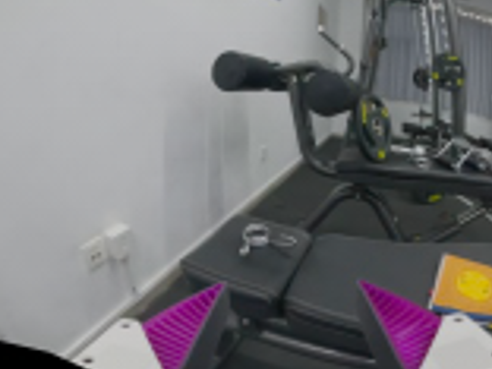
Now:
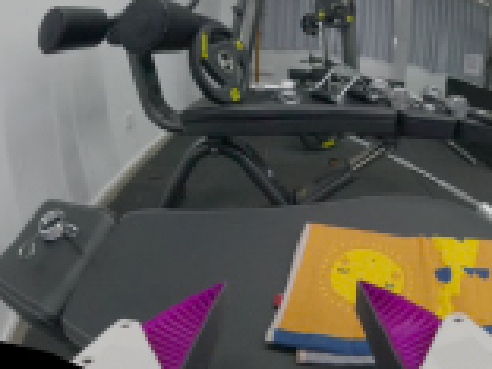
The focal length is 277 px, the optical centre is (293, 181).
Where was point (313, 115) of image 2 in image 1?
[438, 178]
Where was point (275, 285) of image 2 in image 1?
[428, 285]
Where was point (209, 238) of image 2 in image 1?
[386, 256]
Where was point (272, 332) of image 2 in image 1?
[430, 306]
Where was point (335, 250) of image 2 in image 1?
[459, 270]
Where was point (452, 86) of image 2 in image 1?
out of view
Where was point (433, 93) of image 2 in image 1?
out of view
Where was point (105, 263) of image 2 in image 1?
[317, 264]
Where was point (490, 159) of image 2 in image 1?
out of view
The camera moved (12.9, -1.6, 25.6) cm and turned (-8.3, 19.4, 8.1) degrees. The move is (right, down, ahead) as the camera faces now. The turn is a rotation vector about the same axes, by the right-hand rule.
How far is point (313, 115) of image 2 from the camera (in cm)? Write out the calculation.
Same point in image 1: (438, 178)
Lens distortion: too large to triangulate
Estimated depth ≈ 75.7 cm
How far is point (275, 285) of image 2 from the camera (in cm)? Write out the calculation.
Same point in image 1: (428, 285)
Lens distortion: too large to triangulate
Estimated depth ≈ 29.4 cm
